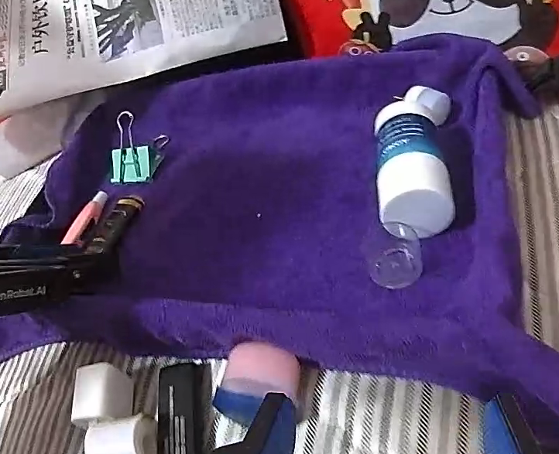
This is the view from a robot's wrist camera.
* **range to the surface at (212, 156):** 34.2 cm
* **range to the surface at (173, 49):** 34.6 cm
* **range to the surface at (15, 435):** 24.8 cm
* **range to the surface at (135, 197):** 32.7 cm
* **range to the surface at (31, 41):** 34.3 cm
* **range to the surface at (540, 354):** 14.5 cm
